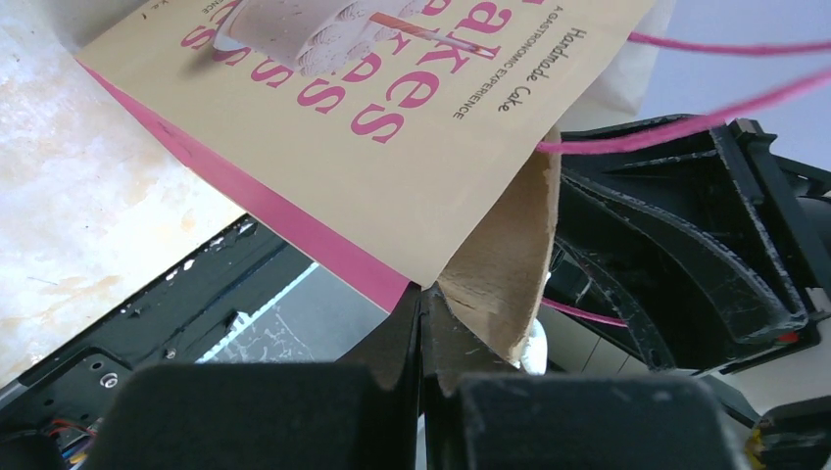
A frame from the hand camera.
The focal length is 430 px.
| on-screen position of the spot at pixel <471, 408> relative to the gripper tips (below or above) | below |
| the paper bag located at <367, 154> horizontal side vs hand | left |
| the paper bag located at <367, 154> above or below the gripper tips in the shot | above |
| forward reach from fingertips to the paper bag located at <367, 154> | 0.04 m |
